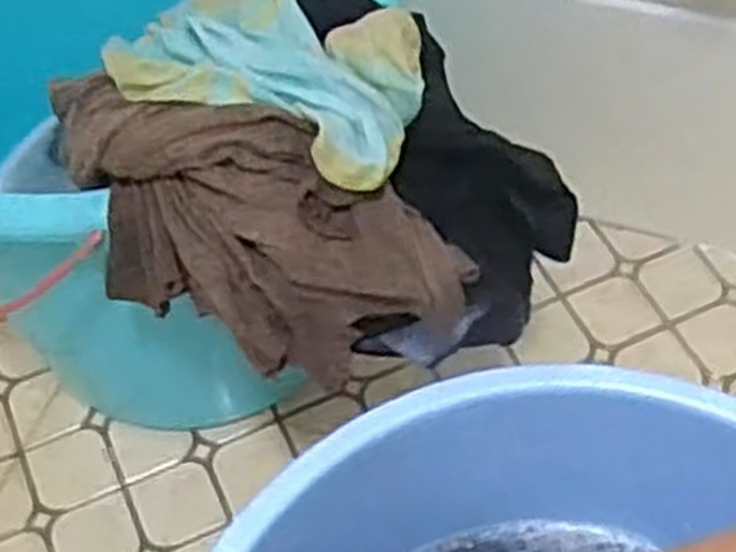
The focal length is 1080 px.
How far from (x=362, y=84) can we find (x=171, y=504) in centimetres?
48.1

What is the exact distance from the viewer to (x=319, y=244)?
0.556m

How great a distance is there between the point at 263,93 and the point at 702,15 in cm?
41.7

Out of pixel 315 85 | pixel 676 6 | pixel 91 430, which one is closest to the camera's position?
pixel 315 85

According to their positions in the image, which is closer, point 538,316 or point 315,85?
point 315,85

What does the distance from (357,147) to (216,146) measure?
0.235 ft

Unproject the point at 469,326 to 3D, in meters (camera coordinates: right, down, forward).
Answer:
(0.061, 0.030, 0.647)

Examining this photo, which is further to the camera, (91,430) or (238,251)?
(91,430)

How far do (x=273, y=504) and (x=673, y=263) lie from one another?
2.003 feet

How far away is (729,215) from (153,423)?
54.9 centimetres

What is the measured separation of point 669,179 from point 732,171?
58mm

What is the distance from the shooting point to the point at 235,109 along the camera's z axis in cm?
54.6

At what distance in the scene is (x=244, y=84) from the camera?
0.560 metres

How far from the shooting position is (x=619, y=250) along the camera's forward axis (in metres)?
1.016

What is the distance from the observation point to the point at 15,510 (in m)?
0.907

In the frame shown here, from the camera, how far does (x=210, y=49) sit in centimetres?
58.8

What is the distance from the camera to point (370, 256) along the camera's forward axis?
55.5cm

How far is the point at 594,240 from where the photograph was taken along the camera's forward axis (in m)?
1.018

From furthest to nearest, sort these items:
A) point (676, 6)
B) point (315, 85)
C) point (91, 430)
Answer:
point (91, 430) → point (676, 6) → point (315, 85)

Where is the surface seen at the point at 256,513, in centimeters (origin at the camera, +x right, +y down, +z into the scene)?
(-5.2, 11.0, 50.1)

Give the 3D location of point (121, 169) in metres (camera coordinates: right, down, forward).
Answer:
(-0.133, -0.057, 0.587)

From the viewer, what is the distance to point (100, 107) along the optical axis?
0.599 metres

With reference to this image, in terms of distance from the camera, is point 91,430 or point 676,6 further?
point 91,430
